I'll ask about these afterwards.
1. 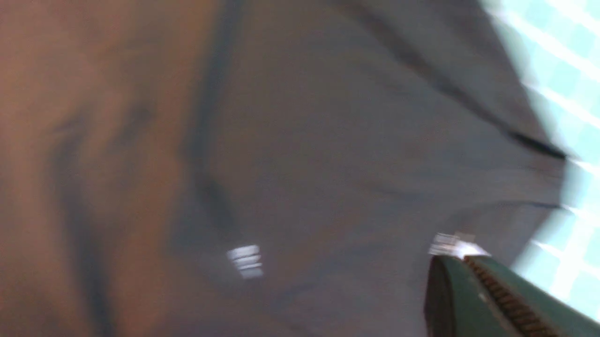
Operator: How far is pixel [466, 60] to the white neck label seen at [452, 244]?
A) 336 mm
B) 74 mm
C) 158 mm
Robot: C
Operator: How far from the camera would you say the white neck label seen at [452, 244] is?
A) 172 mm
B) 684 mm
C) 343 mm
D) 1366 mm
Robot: C
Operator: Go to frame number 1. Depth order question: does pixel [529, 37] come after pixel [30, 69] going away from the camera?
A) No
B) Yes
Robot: B
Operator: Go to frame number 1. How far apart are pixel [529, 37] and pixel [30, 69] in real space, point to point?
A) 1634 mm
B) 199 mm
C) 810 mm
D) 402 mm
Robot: D
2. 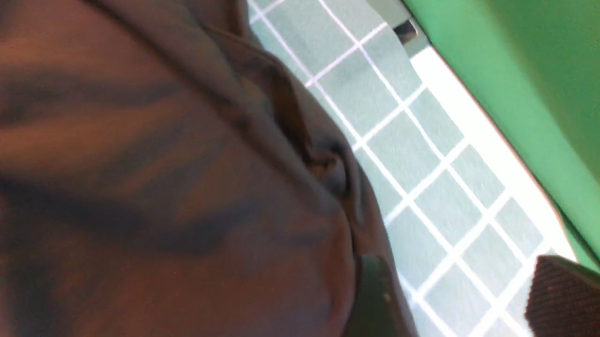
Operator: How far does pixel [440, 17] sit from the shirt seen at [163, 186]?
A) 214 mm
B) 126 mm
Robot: A
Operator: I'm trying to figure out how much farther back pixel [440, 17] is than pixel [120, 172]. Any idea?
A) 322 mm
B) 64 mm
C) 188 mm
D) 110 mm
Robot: B
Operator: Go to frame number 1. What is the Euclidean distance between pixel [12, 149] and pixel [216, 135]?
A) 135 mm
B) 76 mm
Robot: A
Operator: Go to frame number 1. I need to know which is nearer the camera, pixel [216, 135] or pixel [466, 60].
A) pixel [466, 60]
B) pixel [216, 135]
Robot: B
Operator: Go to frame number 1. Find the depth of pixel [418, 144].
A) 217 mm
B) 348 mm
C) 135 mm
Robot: B
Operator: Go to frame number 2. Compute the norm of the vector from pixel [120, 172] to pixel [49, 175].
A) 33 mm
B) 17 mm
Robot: A
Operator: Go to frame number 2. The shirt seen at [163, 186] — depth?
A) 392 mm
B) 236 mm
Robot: B
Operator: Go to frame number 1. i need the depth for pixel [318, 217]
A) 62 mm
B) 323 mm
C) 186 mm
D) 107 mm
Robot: B
